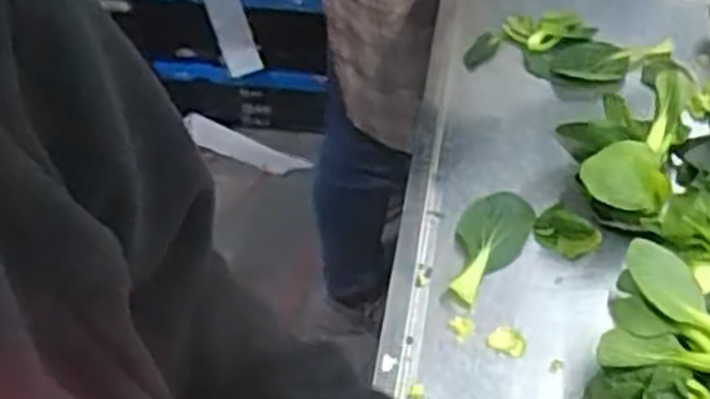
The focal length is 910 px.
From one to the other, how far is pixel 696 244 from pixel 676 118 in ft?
0.369

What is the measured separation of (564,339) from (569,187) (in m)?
0.152

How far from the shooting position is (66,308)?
0.858ft

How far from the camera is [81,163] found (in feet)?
0.889

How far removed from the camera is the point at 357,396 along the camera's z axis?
37.7 centimetres

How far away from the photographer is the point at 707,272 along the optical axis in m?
0.653

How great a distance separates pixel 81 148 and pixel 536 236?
51.9cm

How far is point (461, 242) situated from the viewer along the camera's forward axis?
733 mm

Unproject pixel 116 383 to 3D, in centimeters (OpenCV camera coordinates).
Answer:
(-7.2, 5.7, 29.1)

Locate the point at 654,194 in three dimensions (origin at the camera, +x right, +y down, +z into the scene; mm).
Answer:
(246, -5, 720)

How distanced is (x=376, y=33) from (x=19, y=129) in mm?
887

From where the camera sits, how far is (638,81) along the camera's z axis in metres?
0.840

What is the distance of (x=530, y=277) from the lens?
711 millimetres

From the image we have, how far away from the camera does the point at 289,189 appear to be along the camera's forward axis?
189.1cm

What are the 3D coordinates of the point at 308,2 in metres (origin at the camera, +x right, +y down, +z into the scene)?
(-0.075, -0.349, 1.667)

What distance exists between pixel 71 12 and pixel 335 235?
114.4cm

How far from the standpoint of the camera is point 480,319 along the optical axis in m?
0.685
